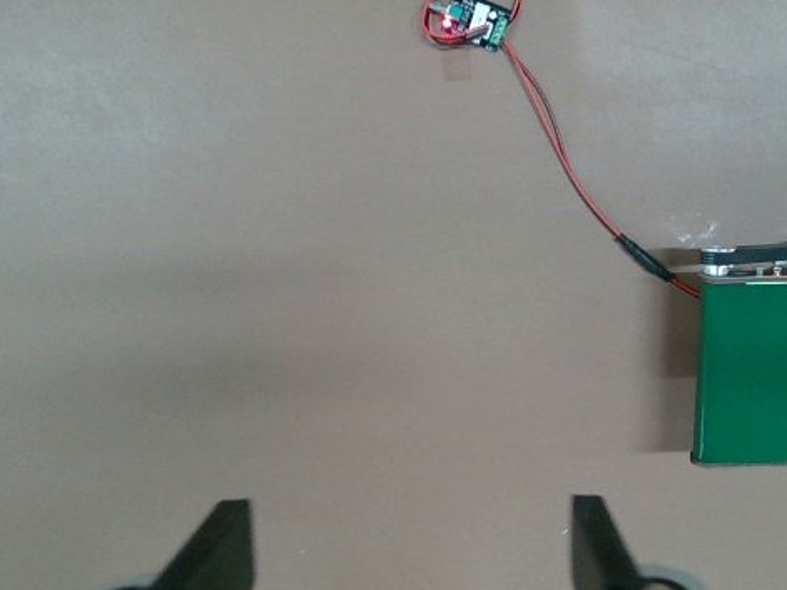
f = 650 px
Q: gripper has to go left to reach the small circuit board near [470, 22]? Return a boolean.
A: false
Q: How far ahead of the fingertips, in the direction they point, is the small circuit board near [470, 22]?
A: 37.7 centimeters ahead.
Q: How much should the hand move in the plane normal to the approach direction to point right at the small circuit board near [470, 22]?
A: It's 2.2 centimeters right and 23.4 centimeters up.
